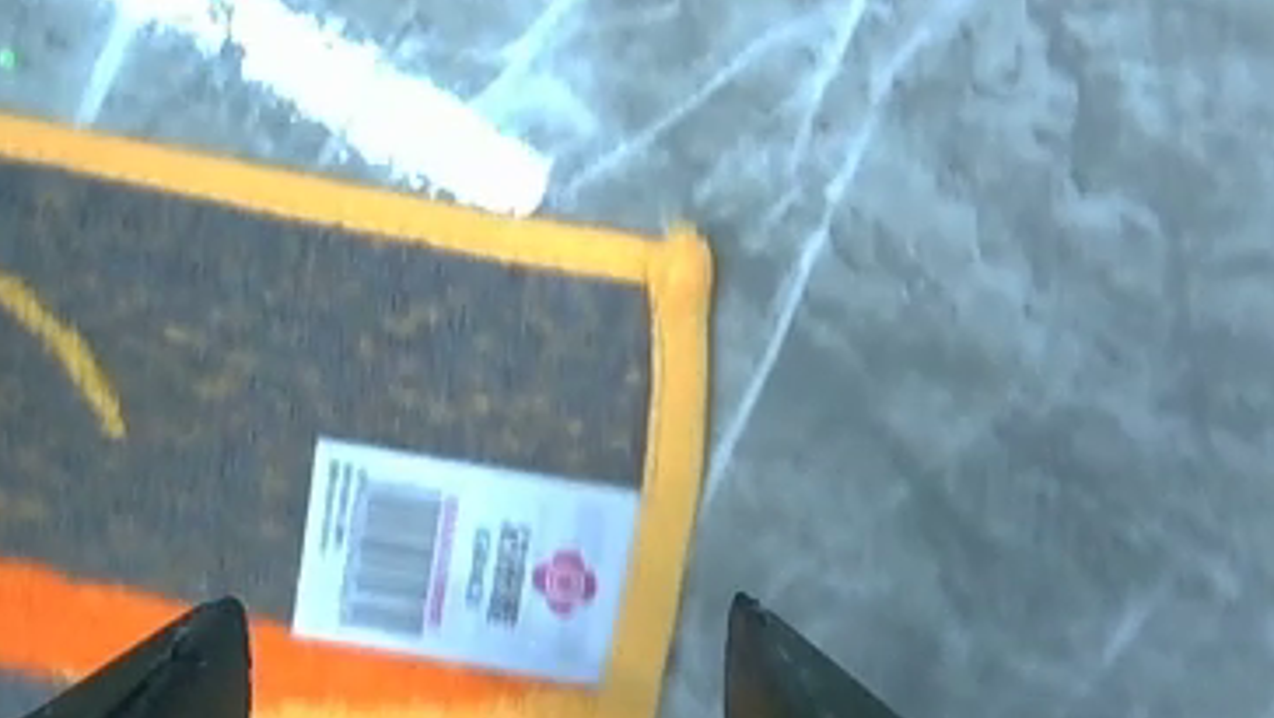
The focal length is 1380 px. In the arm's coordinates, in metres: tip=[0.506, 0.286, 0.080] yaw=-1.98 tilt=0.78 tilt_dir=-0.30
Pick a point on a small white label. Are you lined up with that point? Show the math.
Small white label: pixel (467, 562)
Where the gripper would land if it went straight down: (538, 548)
Offset right in the image ≈ -0.011 m
Offset up in the image ≈ -0.002 m
Image right, in the arm's axes = (cos(yaw), sin(yaw)) = (cos(-1.98), sin(-1.98)) = (-0.398, -0.917)
Image up, in the arm's axes = (-sin(yaw), cos(yaw)) = (0.917, -0.398)
Move = offset right × image right + offset up × image up = -0.011 × (-0.398, -0.917) + (-0.002) × (0.917, -0.398) = (0.003, 0.011) m
Target = tip + move = (0.506, 0.286) + (0.003, 0.011) = (0.509, 0.297) m
Length of the move = √(0.003² + 0.011²) = 0.011 m
Lined up (within 0.02 m)? 0.011 < 0.02, so yes
